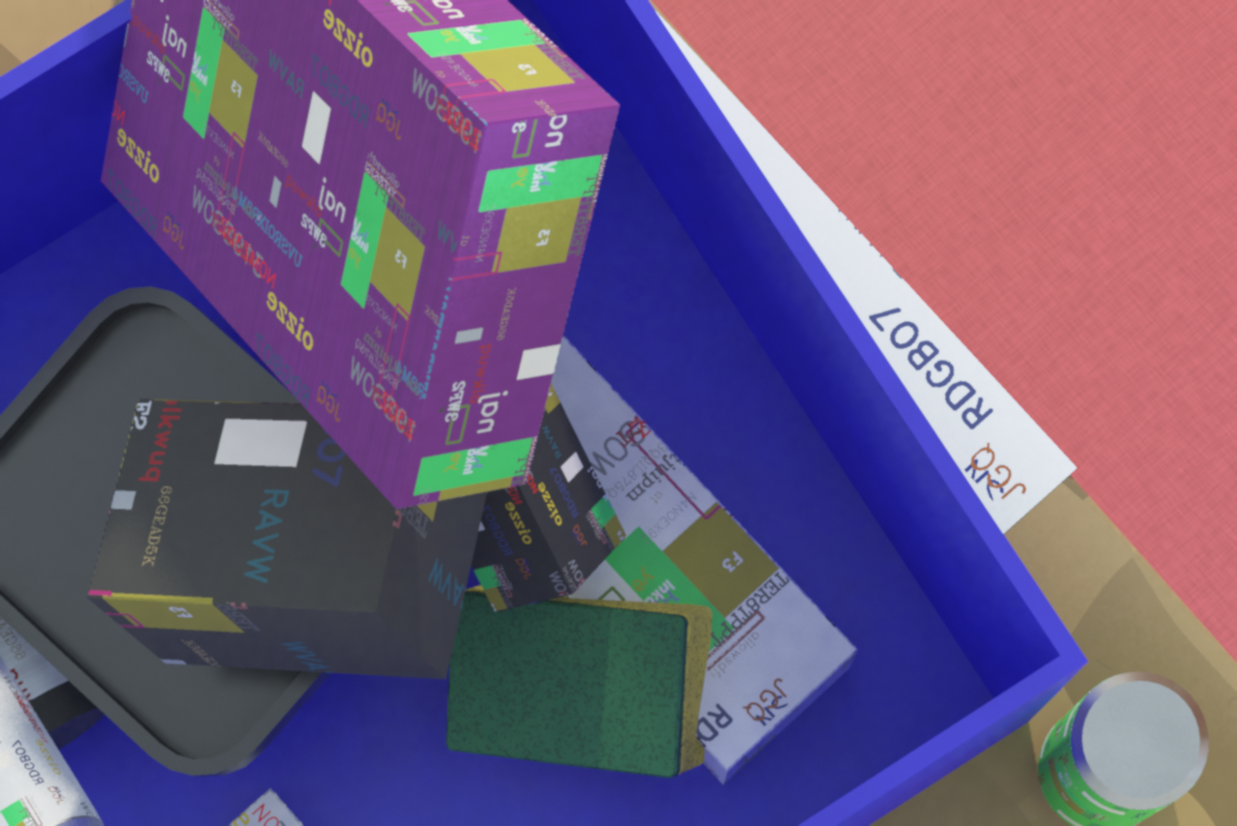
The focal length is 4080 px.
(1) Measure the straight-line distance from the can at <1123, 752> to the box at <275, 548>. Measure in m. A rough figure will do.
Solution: 0.3 meters
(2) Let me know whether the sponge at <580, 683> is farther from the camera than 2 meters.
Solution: nope
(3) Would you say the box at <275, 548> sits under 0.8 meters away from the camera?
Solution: nope
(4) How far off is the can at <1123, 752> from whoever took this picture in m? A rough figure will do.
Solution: 1.6 meters
